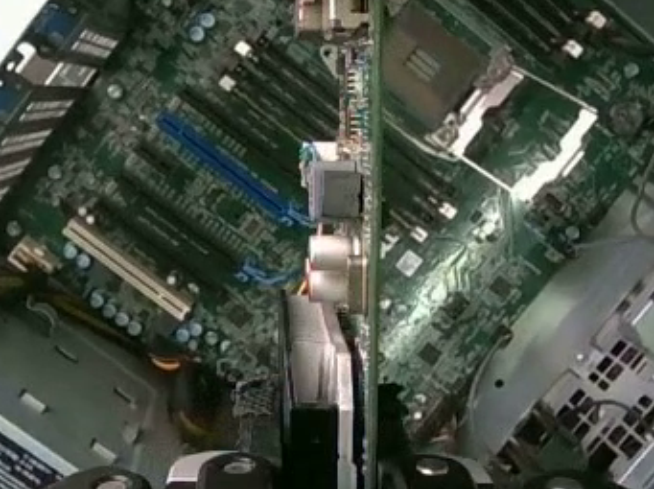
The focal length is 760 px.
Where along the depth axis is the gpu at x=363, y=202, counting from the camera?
about 13.5cm
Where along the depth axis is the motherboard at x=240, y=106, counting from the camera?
about 42.9cm
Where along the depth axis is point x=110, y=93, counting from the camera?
about 42.1cm
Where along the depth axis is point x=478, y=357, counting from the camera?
about 47.4cm
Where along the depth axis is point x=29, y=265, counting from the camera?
about 39.7cm
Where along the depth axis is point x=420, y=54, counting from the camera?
about 43.3cm
